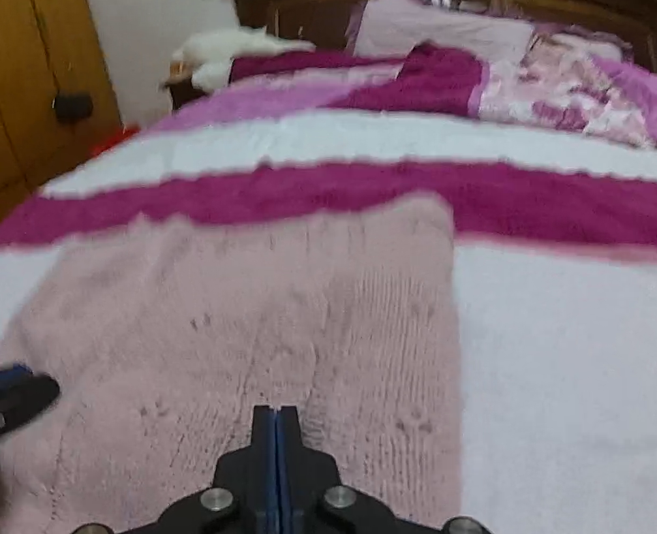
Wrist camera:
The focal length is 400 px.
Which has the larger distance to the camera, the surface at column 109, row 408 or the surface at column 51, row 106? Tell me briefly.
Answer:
The surface at column 51, row 106, by depth.
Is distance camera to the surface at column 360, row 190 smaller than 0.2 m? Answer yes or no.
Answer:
No
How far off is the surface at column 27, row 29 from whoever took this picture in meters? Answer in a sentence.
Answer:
I'd say 1.31 m.
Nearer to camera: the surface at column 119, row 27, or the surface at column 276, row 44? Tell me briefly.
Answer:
Closer: the surface at column 276, row 44
